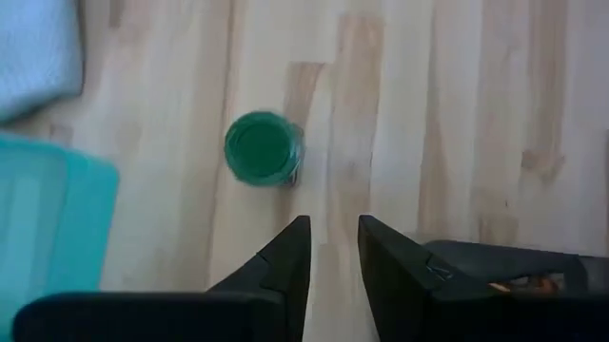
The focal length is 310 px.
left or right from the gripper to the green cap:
Left
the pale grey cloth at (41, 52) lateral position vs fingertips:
Left: 0.25 meters
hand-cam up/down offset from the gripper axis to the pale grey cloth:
Up: 0.06 meters
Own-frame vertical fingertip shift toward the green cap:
Up
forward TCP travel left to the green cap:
0.08 meters
